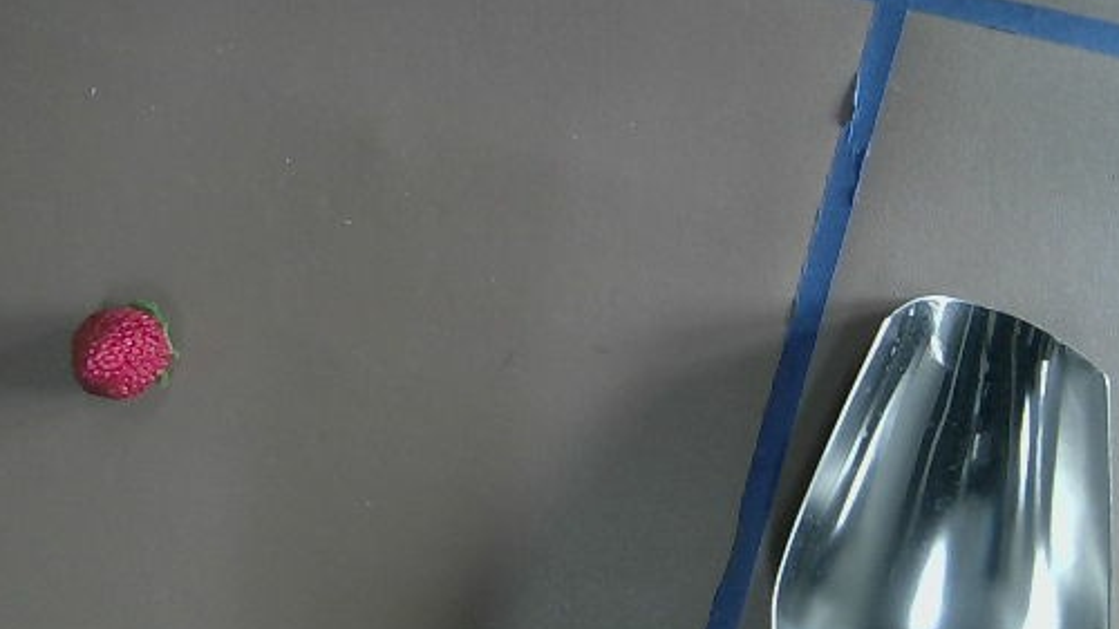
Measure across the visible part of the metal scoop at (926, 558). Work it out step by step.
Actual size ~ 9.9 cm
Opposite edges: (784, 558), (1108, 558)
Apparent size = 1108 - 784 = 324 px
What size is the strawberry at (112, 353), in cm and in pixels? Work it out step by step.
Actual size ~ 3.2 cm
Opposite edges: (72, 360), (171, 344)
Apparent size = sqrt((171 - 72)**2 + (360 - 344)**2) = 100 px
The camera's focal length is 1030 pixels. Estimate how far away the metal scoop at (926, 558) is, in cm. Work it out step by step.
Distance = focal length * actual size / apparent size = 1030 * 9.9 / 324 = 31.5 cm
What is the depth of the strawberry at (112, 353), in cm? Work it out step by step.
Distance = focal length * actual size / apparent size = 1030 * 3.2 / 100 = 33.0 cm
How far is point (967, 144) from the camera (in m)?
0.341
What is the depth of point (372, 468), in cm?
36.4
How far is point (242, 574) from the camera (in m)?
0.370
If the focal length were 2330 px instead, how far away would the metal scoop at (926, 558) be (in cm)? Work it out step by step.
Distance = focal length * actual size / apparent size = 2330 * 9.9 / 324 = 71.2 cm
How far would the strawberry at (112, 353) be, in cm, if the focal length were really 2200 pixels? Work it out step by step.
Distance = focal length * actual size / apparent size = 2200 * 3.2 / 100 = 70.4 cm
